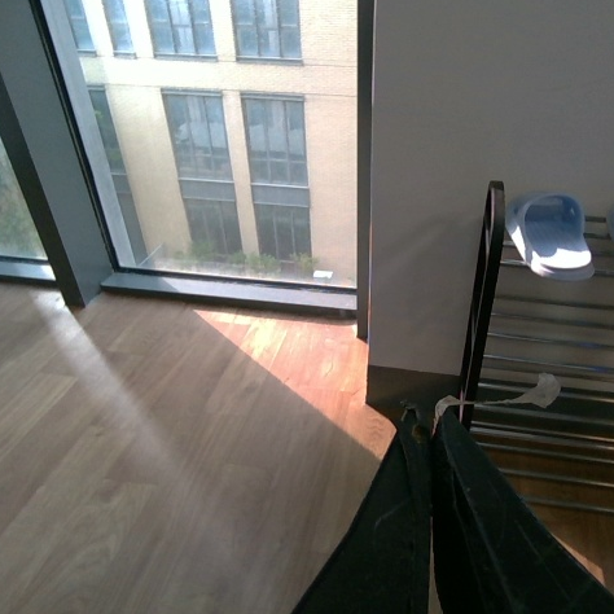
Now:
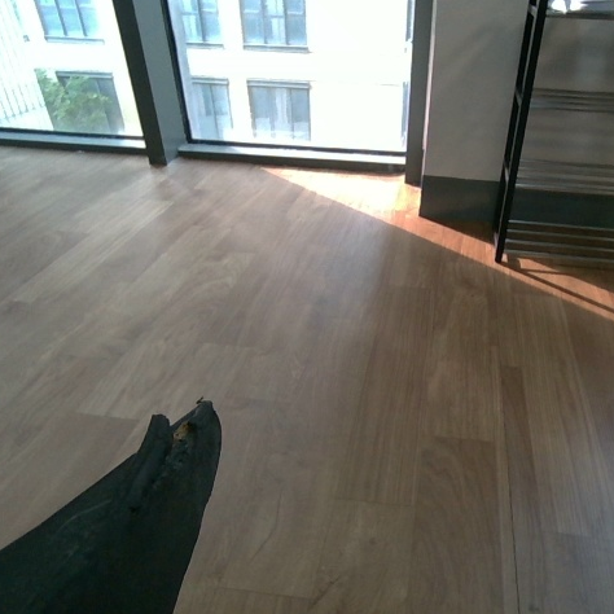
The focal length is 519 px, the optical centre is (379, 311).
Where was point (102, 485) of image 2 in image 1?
on the gripper
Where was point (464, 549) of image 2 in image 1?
hidden
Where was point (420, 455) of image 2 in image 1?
hidden
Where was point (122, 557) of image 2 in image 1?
on the gripper
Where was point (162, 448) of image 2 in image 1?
on the gripper
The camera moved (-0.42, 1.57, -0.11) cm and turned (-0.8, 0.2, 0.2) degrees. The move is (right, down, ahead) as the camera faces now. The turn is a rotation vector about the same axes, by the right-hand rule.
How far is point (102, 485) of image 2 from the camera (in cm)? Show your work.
Same point in image 1: it moves with the camera, so can't triangulate
Depth ≈ 7.3 cm
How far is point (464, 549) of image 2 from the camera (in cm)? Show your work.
Same point in image 1: hidden, so can't triangulate
Depth ≈ 61.3 cm
